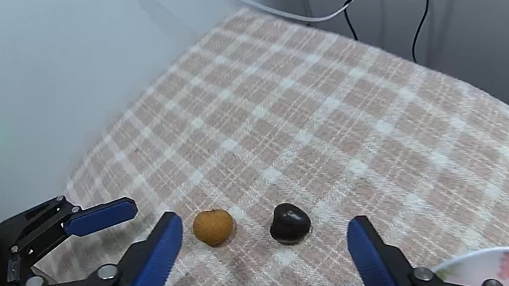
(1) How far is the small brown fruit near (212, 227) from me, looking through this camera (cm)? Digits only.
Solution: 17.1
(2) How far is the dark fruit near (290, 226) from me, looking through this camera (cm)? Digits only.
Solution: 15.8
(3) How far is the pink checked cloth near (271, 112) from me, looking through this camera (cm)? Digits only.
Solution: 22.9
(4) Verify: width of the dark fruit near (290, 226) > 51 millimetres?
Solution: No.
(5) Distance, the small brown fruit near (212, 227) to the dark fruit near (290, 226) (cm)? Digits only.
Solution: 5.2
